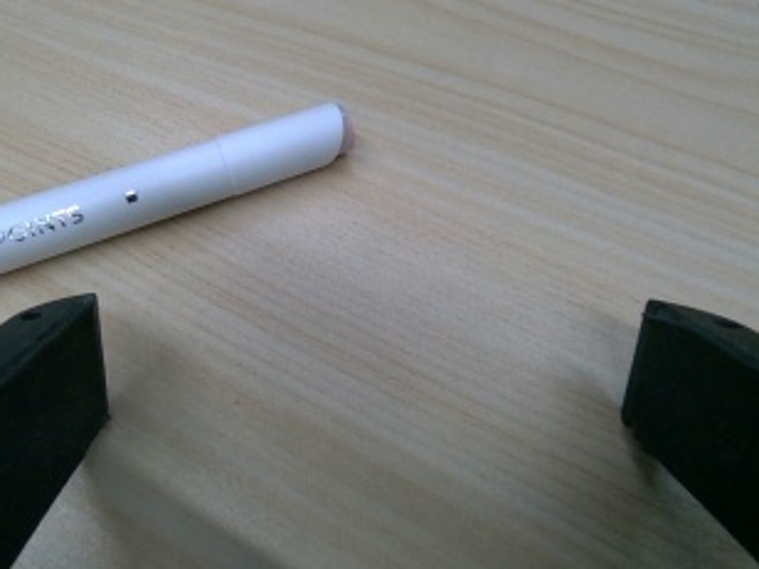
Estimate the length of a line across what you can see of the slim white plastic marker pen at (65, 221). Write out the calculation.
Actual size ≈ 1.2 cm
Opposite edges: (55, 189), (74, 247)
Apparent size = √((74 − 55)² + (247 − 189)²) = 61 px
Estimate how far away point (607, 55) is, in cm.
13.9
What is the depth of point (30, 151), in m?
0.12
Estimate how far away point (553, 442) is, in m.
0.09
